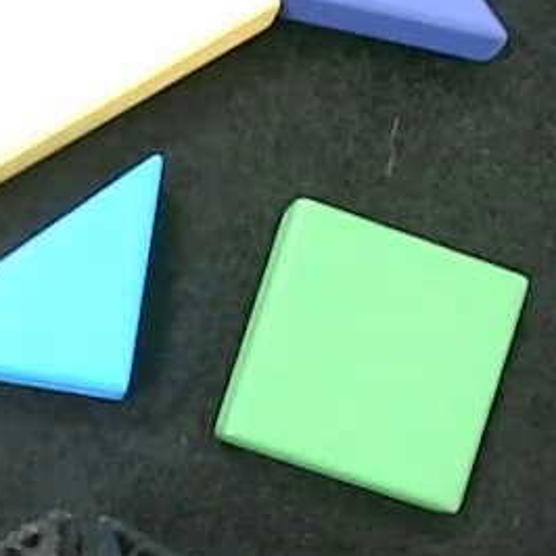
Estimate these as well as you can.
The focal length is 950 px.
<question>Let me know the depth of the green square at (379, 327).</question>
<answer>Somewhere near 13.1 cm.</answer>
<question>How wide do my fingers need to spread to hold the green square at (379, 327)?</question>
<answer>3.5 cm or so.</answer>
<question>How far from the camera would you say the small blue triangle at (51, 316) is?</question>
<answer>Close to 12.9 cm.</answer>
